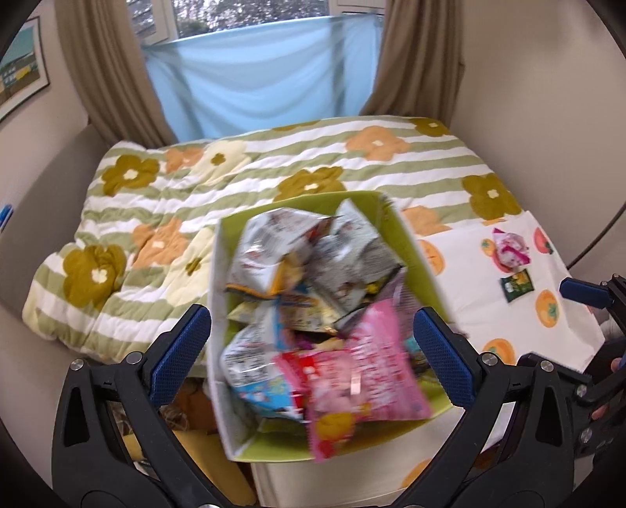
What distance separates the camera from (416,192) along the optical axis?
788mm

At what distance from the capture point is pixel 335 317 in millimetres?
304

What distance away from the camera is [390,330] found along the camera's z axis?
0.637 ft

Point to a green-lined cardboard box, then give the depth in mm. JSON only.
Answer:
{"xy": [411, 250], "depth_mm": 292}

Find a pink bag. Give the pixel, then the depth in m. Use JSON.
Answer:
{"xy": [372, 371], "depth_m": 0.165}

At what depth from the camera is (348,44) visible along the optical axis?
103.5 centimetres

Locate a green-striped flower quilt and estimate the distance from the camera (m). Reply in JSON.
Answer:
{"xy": [195, 187], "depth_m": 0.888}

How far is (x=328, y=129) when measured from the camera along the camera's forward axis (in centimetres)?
104.6

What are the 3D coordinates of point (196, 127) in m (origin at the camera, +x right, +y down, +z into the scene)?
(-0.717, -0.700, 1.253)

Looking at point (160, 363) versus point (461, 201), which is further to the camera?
point (461, 201)

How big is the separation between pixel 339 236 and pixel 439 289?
0.436 ft

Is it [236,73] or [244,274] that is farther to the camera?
[236,73]

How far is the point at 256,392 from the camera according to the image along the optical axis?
0.18 meters

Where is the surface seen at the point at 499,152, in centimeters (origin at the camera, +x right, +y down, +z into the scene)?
(93.2, -43.6, 87.6)

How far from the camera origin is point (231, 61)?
39.53 inches

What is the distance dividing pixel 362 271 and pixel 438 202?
0.62m

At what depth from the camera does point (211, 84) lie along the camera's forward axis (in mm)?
1074

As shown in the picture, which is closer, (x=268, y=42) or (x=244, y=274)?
(x=244, y=274)

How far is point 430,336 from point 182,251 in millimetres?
762

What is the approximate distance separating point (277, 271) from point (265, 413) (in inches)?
5.83

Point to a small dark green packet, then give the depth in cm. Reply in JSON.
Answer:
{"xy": [517, 286], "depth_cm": 33.5}
